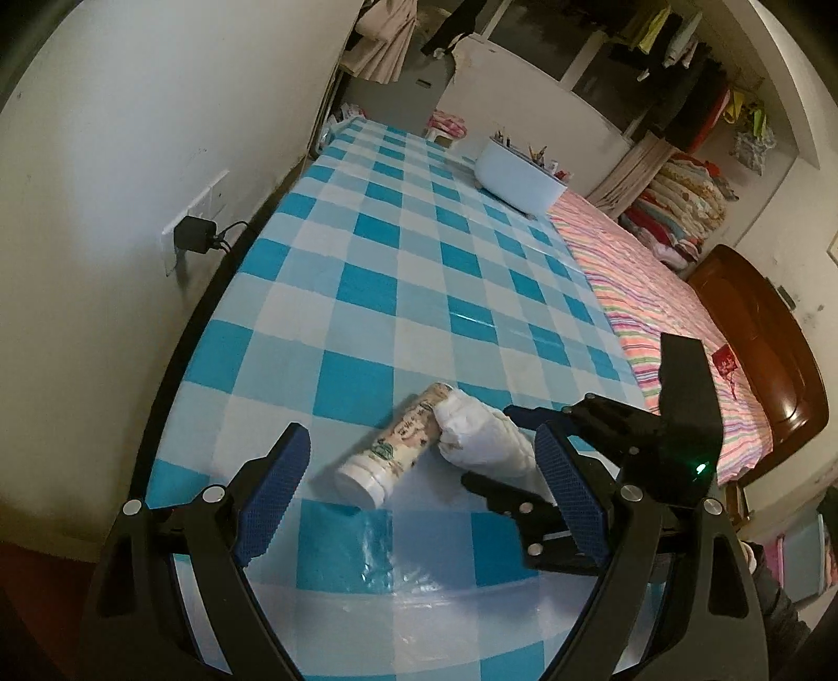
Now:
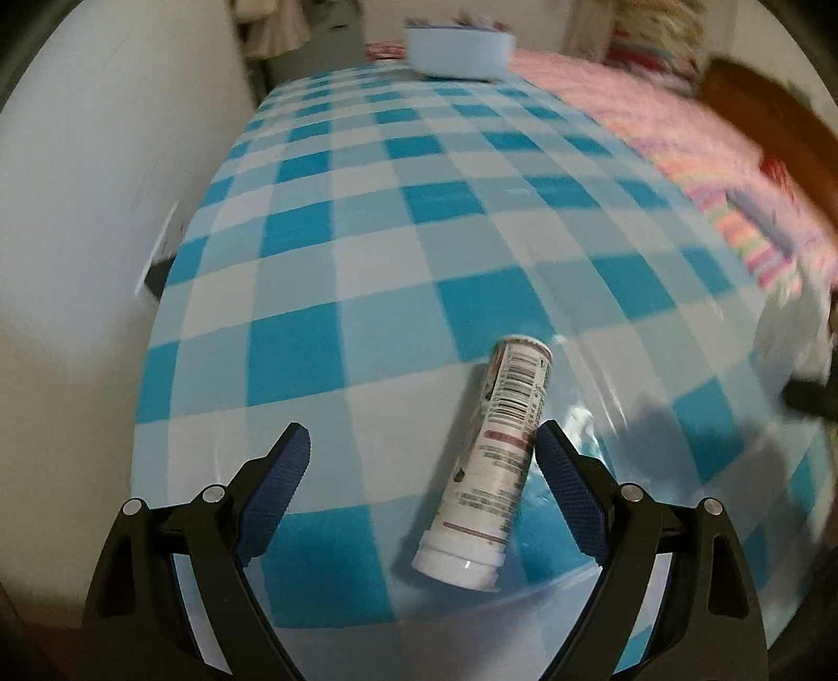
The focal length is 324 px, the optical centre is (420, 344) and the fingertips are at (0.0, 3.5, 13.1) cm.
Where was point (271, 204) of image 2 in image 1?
[348, 252]
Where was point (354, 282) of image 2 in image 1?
[405, 358]
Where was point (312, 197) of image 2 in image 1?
[382, 267]
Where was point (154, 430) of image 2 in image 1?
[211, 398]
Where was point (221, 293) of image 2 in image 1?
[298, 311]
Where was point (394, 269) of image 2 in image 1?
[433, 360]
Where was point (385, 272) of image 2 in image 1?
[427, 360]
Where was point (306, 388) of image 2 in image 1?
[355, 418]
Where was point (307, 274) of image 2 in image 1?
[374, 335]
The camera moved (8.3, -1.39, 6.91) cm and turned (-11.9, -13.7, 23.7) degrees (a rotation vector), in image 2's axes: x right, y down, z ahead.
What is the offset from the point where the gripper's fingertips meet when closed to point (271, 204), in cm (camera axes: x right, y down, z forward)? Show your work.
Match in image 1: (348, 252)
Lens distortion: too large to triangulate
Depth ≈ 24.1 cm
Right of the camera ≈ -13.0 cm
Down from the camera ≈ -12.2 cm
Offset = (right, down, depth) - fingertips = (-13.0, -12.2, 24.1) - (0.0, 3.5, 13.1) = (-13.0, -15.7, 11.0) cm
Between the fingers? no
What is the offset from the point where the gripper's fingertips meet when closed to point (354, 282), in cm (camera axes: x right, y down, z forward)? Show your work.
Match in image 1: (405, 358)
Lens distortion: small
Corrected for the turn = (405, 358) rotated by (11.9, 13.7, -23.7) degrees = (475, 280)
Parallax in x = 475 - 354 = 121 px
Pixels from centre = 475 - 420 = 55 px
Depth = (focal length * move right - pixels from centre * move ahead) / parallax = (324 * 8.3 - 55 * 6.91) / 121 = (2689.2 - 380.05) / 121 = 2309.15 / 121 = 19.1 cm
Right of the camera = (x - centre x) * depth / focal length = (354 - 420) * 19.1 / 324 = -3.9 cm
Down from the camera = (y - centre y) * depth / focal length = (282 - 344) * 19.1 / 324 = -3.7 cm
Offset = (right, down, depth) - fingertips = (-3.9, -3.7, 19.1) - (0.0, 3.5, 13.1) = (-3.9, -7.2, 6.0) cm
Between the fingers? no
